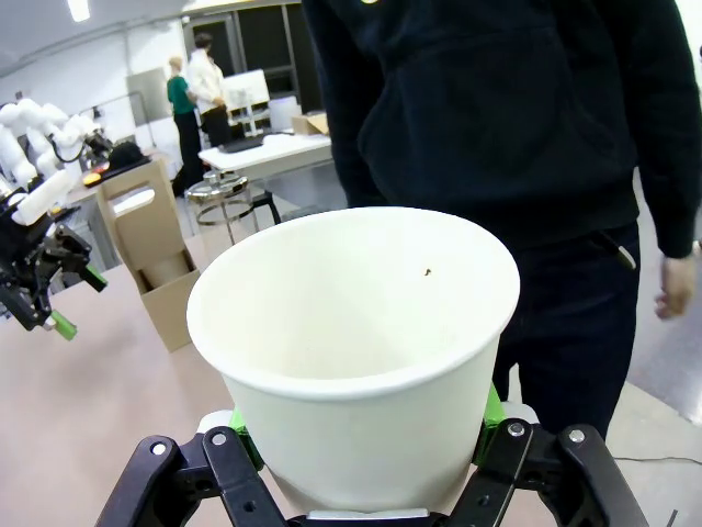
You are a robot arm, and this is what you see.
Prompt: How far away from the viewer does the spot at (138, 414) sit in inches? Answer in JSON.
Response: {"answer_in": 15.3}

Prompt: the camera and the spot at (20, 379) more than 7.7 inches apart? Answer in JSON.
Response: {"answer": true}

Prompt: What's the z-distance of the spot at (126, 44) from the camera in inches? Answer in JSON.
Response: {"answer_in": 177.8}

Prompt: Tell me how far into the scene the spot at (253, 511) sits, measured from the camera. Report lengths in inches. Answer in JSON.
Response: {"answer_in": 2.9}

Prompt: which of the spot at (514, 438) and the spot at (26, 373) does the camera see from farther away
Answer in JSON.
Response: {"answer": "spot at (26, 373)"}

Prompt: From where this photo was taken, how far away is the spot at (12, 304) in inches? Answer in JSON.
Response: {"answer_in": 12.5}

